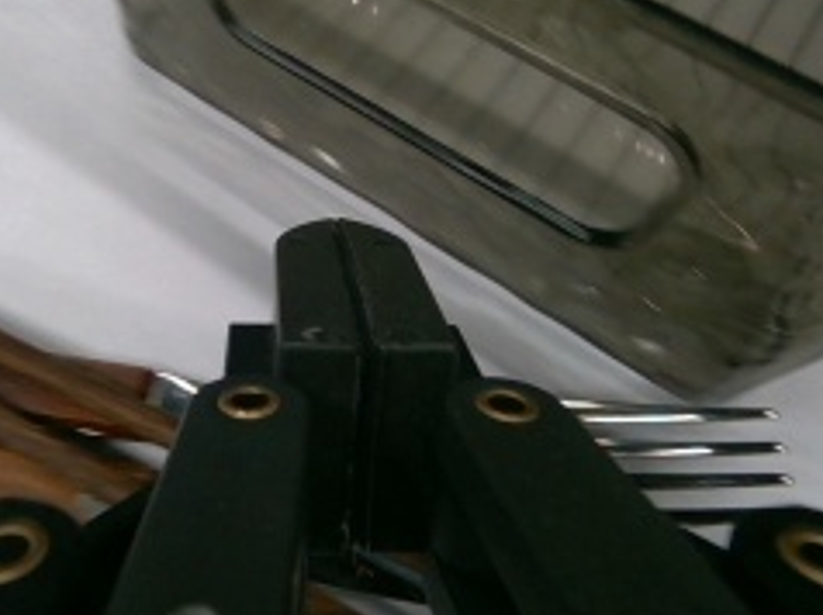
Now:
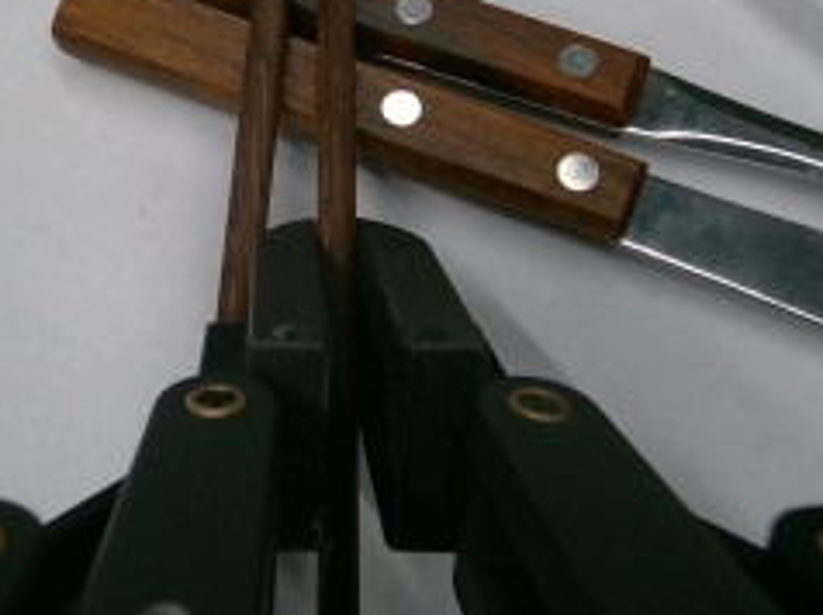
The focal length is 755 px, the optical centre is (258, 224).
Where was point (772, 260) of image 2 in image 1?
hidden
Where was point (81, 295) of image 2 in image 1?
out of view
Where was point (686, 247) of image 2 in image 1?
hidden
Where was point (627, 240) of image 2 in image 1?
hidden
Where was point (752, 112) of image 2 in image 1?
hidden
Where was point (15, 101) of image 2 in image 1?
out of view
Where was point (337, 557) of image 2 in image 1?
on the gripper
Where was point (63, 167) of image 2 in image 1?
out of view
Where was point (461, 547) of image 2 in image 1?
on the gripper
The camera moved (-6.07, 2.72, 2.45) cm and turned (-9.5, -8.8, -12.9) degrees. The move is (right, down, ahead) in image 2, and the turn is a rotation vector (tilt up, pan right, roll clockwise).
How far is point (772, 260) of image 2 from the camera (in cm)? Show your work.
Match in image 1: hidden, so can't triangulate
Estimated depth ≈ 10.8 cm
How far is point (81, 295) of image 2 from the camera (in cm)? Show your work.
Match in image 1: out of view, so can't triangulate
Estimated depth ≈ 12.0 cm
